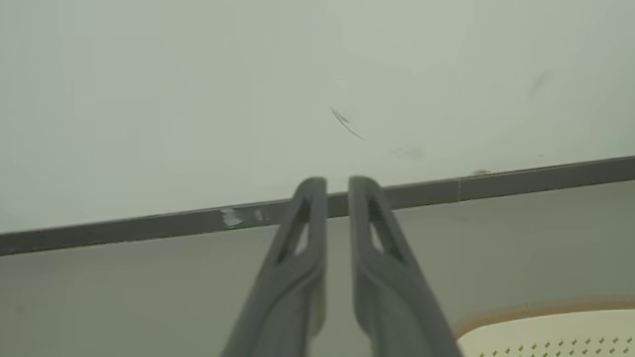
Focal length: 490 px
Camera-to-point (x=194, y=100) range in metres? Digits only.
0.626
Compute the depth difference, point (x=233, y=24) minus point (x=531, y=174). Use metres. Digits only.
-0.148
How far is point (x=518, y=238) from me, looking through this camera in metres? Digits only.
0.657
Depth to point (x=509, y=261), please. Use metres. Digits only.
0.631
